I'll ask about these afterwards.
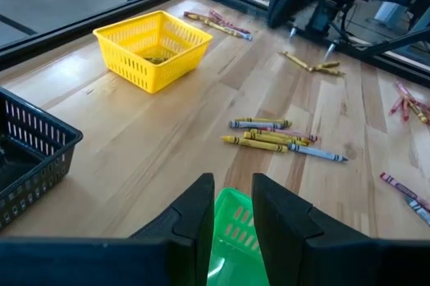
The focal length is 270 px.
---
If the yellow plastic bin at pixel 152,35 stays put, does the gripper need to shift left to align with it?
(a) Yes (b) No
a
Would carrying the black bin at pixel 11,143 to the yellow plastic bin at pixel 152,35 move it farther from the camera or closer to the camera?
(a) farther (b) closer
a
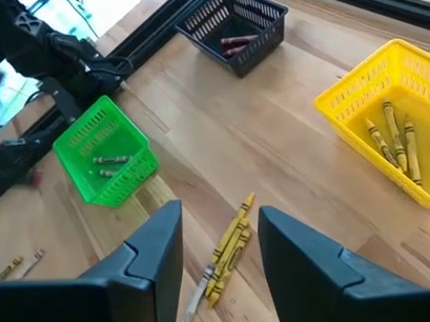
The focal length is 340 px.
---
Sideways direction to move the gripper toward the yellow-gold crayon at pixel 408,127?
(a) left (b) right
b
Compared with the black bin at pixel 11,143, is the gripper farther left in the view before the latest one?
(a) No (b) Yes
a
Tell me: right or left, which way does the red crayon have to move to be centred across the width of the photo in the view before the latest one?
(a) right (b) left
b
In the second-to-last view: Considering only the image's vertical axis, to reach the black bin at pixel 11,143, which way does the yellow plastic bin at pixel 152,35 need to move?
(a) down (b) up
a
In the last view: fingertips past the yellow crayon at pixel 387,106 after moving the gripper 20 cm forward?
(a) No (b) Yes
a
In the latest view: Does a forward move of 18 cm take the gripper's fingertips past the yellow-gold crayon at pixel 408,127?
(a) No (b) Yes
a
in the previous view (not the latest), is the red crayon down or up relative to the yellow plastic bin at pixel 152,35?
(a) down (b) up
a
